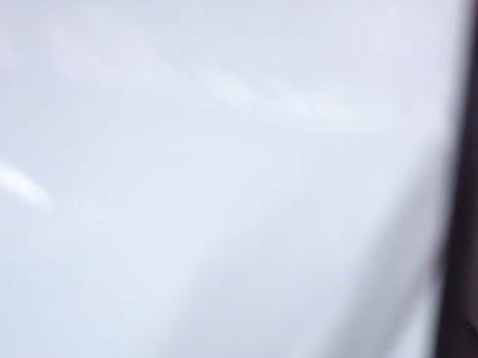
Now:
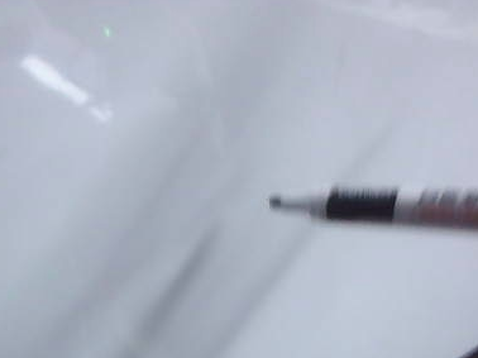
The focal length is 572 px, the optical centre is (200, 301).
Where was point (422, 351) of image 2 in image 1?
out of view
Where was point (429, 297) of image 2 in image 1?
out of view
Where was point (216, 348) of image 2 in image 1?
out of view
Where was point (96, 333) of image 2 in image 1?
out of view
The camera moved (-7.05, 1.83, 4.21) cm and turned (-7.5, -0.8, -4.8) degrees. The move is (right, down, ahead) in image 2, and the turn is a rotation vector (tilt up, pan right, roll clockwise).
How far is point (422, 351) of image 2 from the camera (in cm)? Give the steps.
Same point in image 1: out of view, so can't triangulate
Depth by eye ≈ 52.4 cm
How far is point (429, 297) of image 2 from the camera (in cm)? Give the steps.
Same point in image 1: out of view, so can't triangulate
Depth by eye ≈ 47.1 cm
